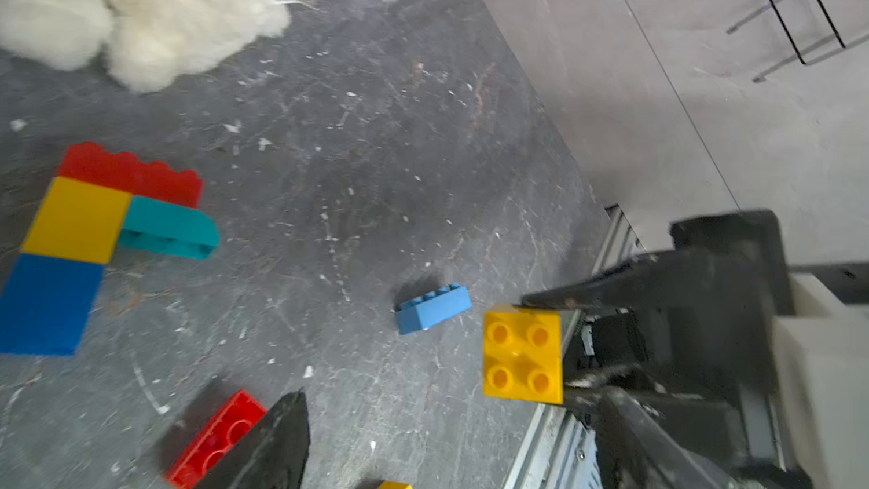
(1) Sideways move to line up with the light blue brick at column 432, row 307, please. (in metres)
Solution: Roughly 0.016 metres left for the light blue brick at column 432, row 307.
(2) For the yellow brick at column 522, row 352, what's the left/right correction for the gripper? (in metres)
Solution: About 0.027 metres right.
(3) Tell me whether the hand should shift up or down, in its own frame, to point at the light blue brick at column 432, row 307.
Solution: To aim directly at the light blue brick at column 432, row 307, the end effector must shift, in its own frame, down.
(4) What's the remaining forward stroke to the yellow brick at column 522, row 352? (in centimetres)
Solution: Around 4.6 centimetres forward.
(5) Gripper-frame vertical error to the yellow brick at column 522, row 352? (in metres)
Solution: The up/down move of the end effector in its own frame that lines it up with the yellow brick at column 522, row 352 is 0.030 metres down.
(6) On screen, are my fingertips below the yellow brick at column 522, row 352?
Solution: Yes.
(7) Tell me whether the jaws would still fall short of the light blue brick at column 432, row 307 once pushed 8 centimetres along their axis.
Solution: yes
